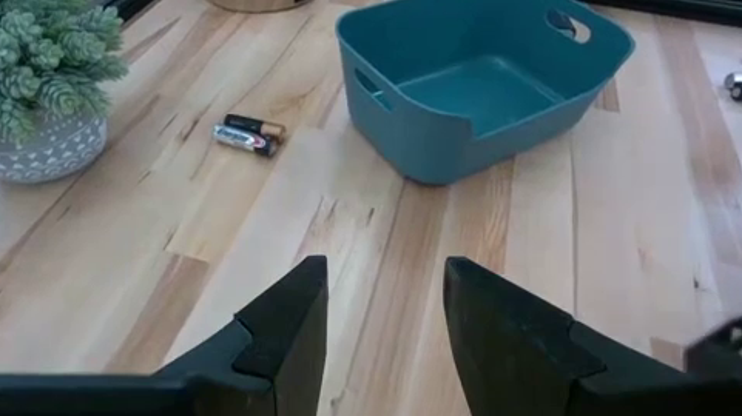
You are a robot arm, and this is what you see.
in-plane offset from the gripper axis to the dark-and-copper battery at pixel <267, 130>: left by 67 mm, down by 27 mm
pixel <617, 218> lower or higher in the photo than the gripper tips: higher
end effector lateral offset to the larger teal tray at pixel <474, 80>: right by 111 mm
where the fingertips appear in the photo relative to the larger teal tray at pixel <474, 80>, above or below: below
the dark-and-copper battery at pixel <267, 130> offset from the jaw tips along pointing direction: 286 mm
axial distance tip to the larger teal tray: 367 mm
